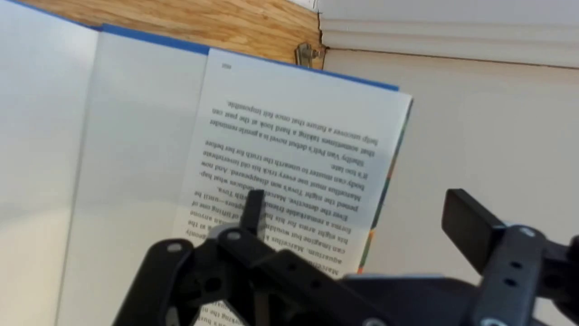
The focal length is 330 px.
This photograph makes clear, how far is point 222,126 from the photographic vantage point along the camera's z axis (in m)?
0.16

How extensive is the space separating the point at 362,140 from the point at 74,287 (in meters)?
0.18

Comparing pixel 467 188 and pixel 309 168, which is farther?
pixel 467 188

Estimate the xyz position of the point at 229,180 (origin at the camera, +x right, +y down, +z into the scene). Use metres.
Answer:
(-0.030, 0.008, 0.161)

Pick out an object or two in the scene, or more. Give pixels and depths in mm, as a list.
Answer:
- cover (135, 136): 171 mm

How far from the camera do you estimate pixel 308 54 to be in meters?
0.34

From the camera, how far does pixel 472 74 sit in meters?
0.30

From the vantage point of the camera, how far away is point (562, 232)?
27.0 centimetres

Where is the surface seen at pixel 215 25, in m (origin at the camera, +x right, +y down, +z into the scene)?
(-0.058, -0.107, 0.255)

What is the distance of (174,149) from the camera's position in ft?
0.55

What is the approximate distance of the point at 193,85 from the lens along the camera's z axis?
0.16m

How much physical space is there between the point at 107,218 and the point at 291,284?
13.9 cm

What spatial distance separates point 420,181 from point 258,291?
281 mm

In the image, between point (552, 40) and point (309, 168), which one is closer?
point (309, 168)

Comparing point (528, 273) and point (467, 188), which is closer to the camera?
point (528, 273)

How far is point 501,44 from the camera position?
0.27 m

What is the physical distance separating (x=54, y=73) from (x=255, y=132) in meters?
0.10

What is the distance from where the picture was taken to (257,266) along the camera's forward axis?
9.3cm
